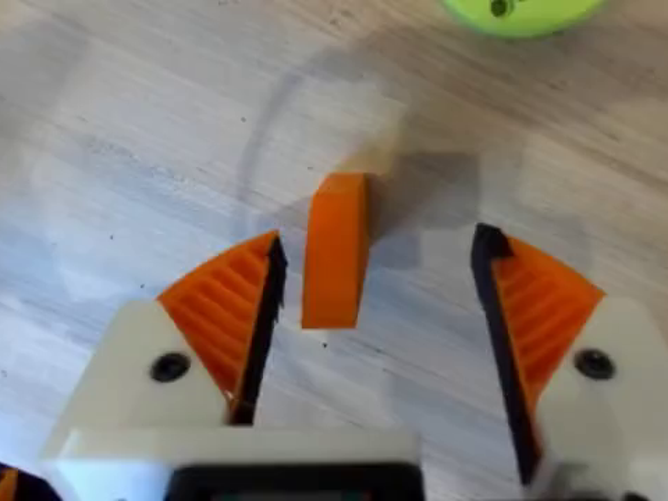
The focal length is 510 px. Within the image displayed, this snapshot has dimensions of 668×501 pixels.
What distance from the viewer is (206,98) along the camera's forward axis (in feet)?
0.835

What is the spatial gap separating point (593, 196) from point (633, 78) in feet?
0.189

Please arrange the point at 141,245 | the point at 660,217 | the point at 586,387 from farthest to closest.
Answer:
the point at 141,245 > the point at 660,217 > the point at 586,387

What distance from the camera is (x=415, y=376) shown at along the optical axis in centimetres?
27.5

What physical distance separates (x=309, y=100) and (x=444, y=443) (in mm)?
198

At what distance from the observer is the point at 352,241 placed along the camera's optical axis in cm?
17.6

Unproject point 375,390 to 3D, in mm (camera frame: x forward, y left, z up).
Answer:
(280, -23, -77)

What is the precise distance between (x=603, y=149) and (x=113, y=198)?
24.7 cm

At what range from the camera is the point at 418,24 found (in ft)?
0.770

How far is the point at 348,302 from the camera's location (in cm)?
17.2

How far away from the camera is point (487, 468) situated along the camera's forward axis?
0.283 meters

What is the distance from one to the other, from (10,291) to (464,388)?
0.834 feet

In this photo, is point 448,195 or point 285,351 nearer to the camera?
point 448,195

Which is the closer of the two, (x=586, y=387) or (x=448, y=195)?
(x=586, y=387)

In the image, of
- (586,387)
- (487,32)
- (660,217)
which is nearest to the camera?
(586,387)

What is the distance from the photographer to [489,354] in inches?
10.51

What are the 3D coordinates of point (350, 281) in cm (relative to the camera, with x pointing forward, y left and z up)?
(17.2, -0.6, -1.1)

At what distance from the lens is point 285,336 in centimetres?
27.9

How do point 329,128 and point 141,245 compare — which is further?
point 141,245

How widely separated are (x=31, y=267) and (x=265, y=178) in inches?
5.49

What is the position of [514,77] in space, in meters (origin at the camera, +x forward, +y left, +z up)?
(0.235, -0.085, 0.082)

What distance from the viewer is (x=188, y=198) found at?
0.878ft

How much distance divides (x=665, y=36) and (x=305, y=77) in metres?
0.168
